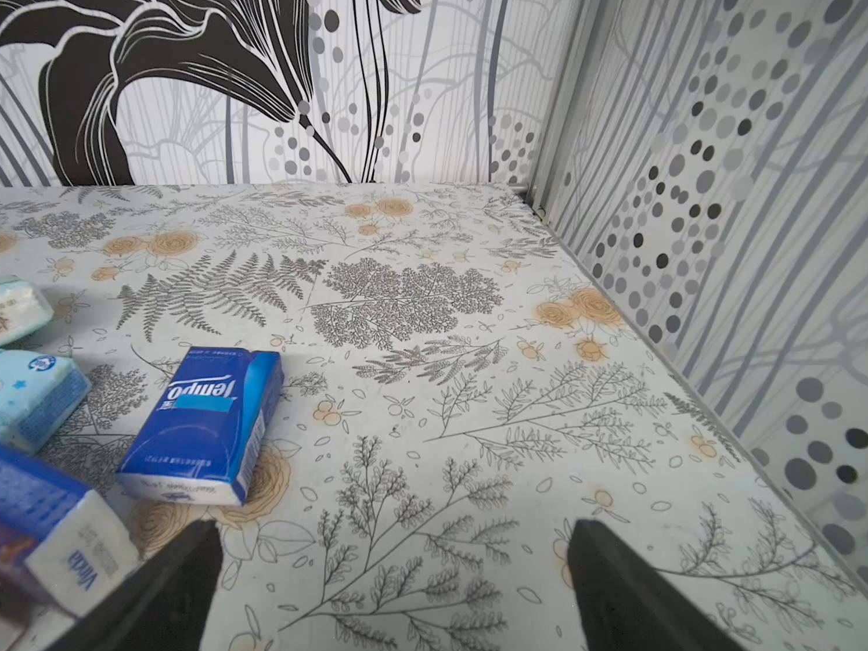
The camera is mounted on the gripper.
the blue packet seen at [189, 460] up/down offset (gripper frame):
1.6 inches down
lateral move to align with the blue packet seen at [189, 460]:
3.6 inches to the left
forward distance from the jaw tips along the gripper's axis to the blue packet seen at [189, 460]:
2.5 inches
